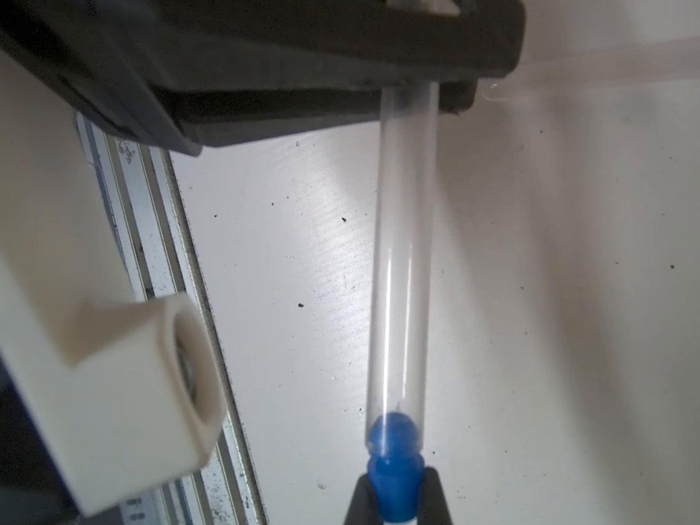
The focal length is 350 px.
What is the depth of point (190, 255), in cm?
25.2
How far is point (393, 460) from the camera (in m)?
0.086
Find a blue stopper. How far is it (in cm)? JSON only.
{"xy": [392, 475], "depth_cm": 8.5}
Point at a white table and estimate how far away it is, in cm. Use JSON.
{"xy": [638, 339], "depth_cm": 17.3}
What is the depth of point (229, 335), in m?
0.245
